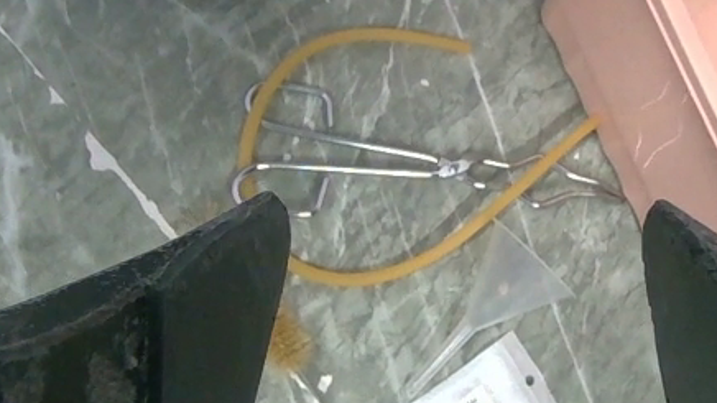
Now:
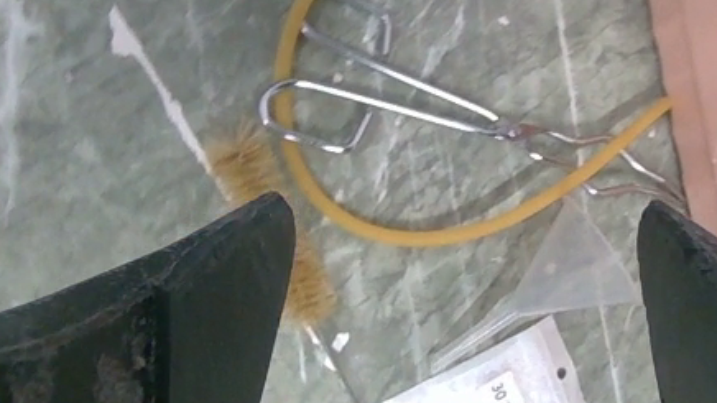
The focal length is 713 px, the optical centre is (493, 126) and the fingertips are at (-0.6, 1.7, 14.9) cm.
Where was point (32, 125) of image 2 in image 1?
[33, 242]
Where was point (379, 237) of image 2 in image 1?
[345, 283]
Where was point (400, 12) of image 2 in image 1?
[333, 91]
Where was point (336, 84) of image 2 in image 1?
[288, 161]
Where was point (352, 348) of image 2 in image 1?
[336, 387]
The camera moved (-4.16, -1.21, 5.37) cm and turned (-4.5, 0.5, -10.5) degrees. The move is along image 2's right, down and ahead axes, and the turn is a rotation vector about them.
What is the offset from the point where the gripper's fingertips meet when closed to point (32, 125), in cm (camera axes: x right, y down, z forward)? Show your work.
Same point in image 1: (33, 242)
Lens distortion: small
With the camera's turn undone = (33, 242) rotated by (4.5, -0.5, 10.5) degrees = (18, 100)
Parallax in y = 100 − 125 = -25 px
Pixels from centre = 100 − 126 = -26 px
Depth = (focal length × move down − pixels from centre × move ahead) / parallax = (713 × (-1.21) − (-26) × 5.37) / (-25) = (-862.73 − (-139.62)) / (-25) = -723.11 / (-25) = 28.9 cm
Right of the camera ≈ -18.9 cm
Down from the camera ≈ 0.0 cm
From the fingertips = (right, down, depth) − fingertips = (-18.9, 0.0, 28.9) − (-0.6, 1.7, 14.9) = (-18.3, -1.7, 14.0) cm
Would the fingertips close on that exact spot? no
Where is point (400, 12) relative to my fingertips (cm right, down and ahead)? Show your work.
Same point in image 1: (333, 91)
Lens distortion: small
With the camera's turn undone = (333, 91) rotated by (4.5, -0.5, 10.5) degrees = (339, 5)
Parallax in x = 339 − 400 = -61 px
Pixels from centre = 339 − 493 = -154 px
Depth = (focal length × move right − pixels from centre × move ahead) / parallax = (713 × (-4.16) − (-154) × 5.37) / (-61) = (-2966.08 − (-826.98)) / (-61) = -2139.1 / (-61) = 35.1 cm
Right of the camera = (x − centre x) × depth / focal length = (400 − 493) × 35.1 / 713 = -4.6 cm
Down from the camera = (y − centre y) × depth / focal length = (12 − 126) × 35.1 / 713 = -5.6 cm
From the fingertips = (right, down, depth) − fingertips = (-4.6, -5.6, 35.1) − (-0.6, 1.7, 14.9) = (-4.0, -7.3, 20.2) cm
Would the fingertips close on that exact spot? no
